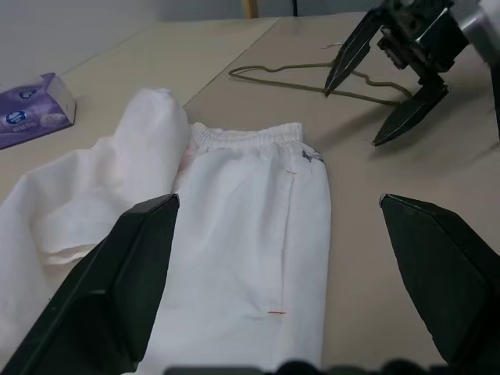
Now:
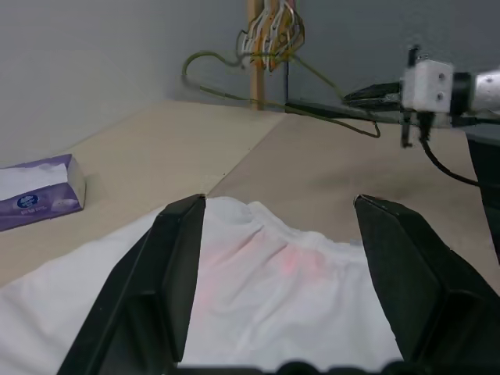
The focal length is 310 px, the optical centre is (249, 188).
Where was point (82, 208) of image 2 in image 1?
[72, 123]
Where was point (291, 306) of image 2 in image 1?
[265, 176]
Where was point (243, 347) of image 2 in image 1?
[214, 212]
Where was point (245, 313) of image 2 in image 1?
[218, 185]
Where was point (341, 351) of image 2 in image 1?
[312, 208]
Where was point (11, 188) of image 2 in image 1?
out of view
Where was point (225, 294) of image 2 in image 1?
[200, 172]
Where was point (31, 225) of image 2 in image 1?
[26, 142]
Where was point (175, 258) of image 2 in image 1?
on the gripper
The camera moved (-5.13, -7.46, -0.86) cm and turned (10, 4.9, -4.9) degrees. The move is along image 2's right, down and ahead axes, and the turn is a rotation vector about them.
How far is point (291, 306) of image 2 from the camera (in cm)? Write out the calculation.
Match in image 1: (265, 176)
Lens distortion: small
Corrected for the turn = (265, 176) rotated by (-10, -4.9, 4.9) degrees = (237, 231)
Parallax in y = 231 - 306 = -75 px
Pixels from centre = 231 - 188 = 43 px
Depth = (focal length * move down - pixels from centre * move ahead) / parallax = (310 * (-7.46) - 43 * (-0.86)) / (-75) = (-2312.6 - (-36.98)) / (-75) = -2275.62 / (-75) = 30.3 cm
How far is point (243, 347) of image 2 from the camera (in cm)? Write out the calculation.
Match in image 1: (214, 212)
Lens distortion: small
Corrected for the turn = (214, 212) rotated by (-10, -4.9, 4.9) degrees = (181, 264)
Parallax in y = 264 - 347 = -83 px
Pixels from centre = 264 - 188 = 76 px
Depth = (focal length * move down - pixels from centre * move ahead) / parallax = (310 * (-7.46) - 76 * (-0.86)) / (-83) = (-2312.6 - (-65.36)) / (-83) = -2247.24 / (-83) = 27.1 cm
